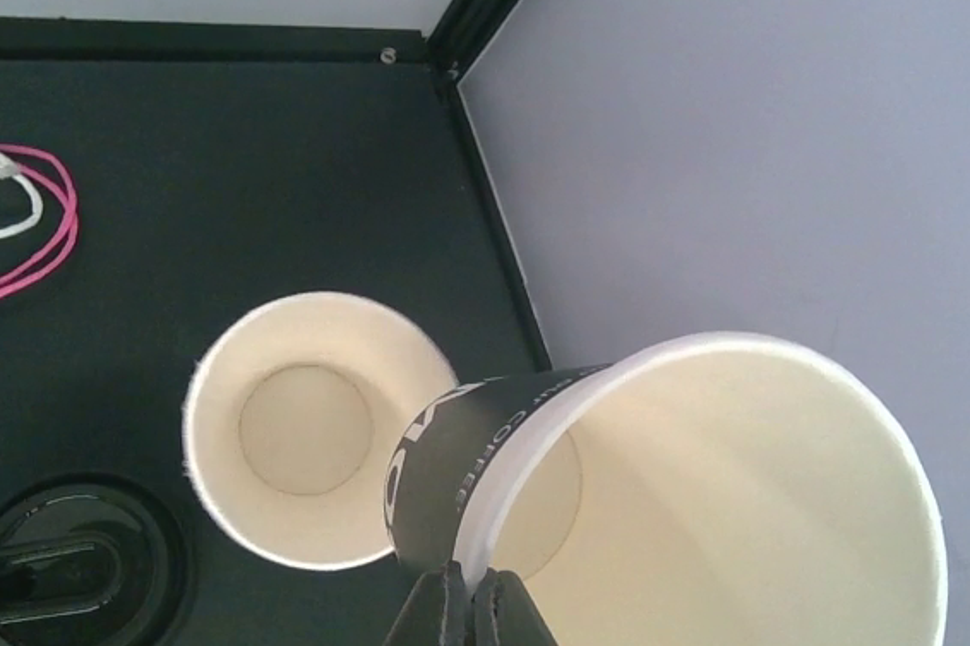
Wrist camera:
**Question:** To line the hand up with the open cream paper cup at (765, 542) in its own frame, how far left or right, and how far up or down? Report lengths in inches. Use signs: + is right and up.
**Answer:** [2.6, -1.1]

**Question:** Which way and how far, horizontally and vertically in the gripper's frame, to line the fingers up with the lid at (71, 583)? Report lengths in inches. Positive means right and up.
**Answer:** [-6.1, -4.7]

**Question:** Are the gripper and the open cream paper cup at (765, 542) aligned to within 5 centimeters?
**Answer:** No

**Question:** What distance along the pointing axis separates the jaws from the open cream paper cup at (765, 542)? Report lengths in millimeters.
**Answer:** 46

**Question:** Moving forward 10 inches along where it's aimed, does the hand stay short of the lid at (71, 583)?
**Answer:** No

